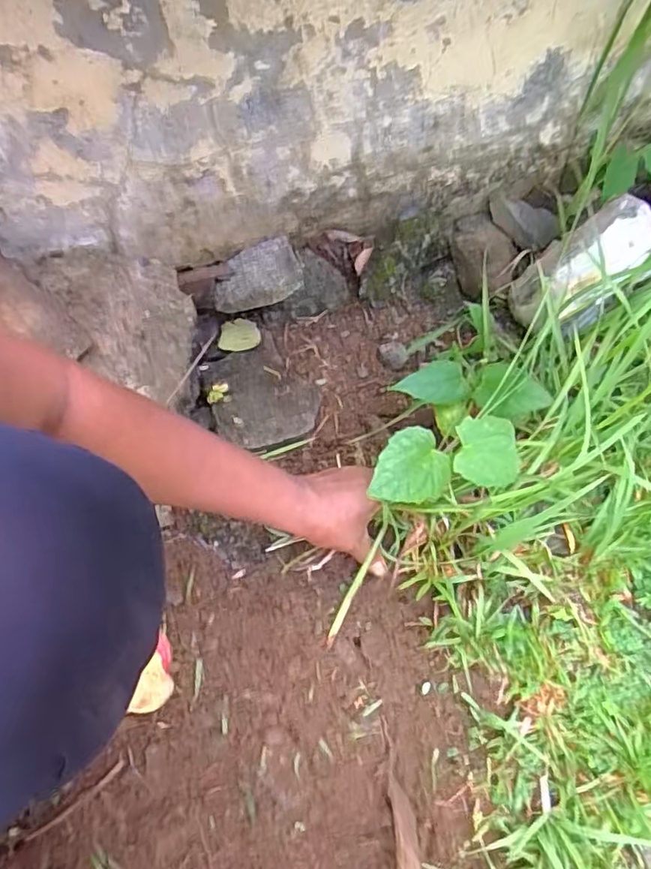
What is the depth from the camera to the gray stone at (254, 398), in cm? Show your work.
Edge pixels: (231, 353), (283, 442)
Real span across the line of sight ≈ 11.3 cm
Span in the image = √((283 − 231)² + (442 − 353)²) = 103 px
Focal length ≈ 590 px
Distance from the camera = focal length × real span ÷ span in the image = 590 × 11.3 ÷ 103 = 64.7 cm
